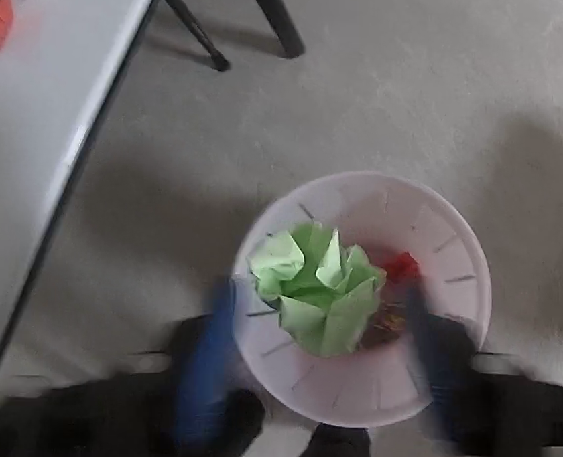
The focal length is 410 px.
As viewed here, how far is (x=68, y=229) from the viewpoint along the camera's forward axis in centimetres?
110.7

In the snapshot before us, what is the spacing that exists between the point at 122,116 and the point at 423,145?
0.839 metres

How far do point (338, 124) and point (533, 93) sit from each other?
1.677ft

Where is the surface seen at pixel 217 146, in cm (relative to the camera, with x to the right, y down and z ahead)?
(-16.4, -20.6, 102.6)

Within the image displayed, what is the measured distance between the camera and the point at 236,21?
107.7 cm

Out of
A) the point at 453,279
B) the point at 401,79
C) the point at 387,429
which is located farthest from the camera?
the point at 401,79

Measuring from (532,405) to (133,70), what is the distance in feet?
4.230

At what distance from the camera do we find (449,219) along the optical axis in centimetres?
38.0

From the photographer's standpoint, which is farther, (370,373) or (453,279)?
(370,373)

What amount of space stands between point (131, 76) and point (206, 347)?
123.2 cm

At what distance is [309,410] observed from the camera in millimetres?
379

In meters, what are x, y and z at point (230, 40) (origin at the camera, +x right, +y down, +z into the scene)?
(-0.153, -0.524, 1.070)

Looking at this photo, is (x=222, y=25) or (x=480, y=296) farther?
(x=222, y=25)

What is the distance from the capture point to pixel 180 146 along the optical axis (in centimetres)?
105.2

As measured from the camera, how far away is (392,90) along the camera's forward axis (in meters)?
0.940

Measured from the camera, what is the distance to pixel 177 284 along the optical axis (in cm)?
99.8

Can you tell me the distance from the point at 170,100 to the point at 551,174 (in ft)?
3.327

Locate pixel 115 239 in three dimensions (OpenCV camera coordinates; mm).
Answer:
(-450, 37, 1059)

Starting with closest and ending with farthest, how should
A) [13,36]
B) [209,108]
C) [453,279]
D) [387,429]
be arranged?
[13,36] < [453,279] < [387,429] < [209,108]

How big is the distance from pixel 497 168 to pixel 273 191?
0.533 metres

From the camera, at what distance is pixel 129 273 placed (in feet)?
3.397

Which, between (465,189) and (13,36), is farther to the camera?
(465,189)

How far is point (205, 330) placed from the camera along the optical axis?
0.092m
